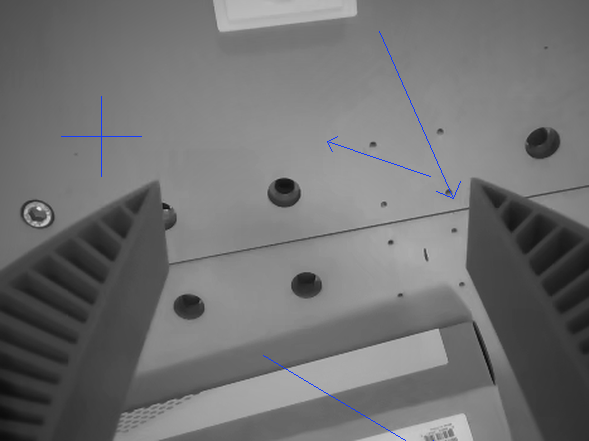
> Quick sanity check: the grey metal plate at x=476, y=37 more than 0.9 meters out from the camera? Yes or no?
no
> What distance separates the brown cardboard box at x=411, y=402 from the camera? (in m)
0.405 meters
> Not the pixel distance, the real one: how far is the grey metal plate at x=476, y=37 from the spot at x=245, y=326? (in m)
0.212 meters
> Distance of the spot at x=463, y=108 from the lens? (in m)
0.394 meters
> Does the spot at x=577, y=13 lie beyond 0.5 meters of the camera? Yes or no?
no
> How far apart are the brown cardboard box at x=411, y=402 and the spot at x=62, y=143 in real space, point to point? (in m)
0.229 meters
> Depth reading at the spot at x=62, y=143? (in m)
0.404 meters
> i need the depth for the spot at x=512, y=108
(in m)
0.393 meters
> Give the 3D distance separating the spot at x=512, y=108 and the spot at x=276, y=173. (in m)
0.129 meters
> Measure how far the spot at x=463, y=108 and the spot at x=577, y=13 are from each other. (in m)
0.071 meters
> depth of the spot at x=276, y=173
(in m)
0.411 meters
